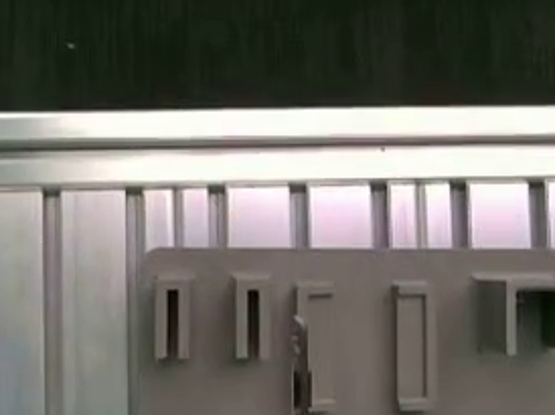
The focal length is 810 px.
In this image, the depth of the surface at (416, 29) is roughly 1.23 meters.
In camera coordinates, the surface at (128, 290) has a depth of 0.38 meters.
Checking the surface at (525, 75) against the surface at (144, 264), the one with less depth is the surface at (144, 264).
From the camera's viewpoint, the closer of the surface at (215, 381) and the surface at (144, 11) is the surface at (215, 381).
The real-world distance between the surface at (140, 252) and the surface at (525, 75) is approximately 1.00 meters.
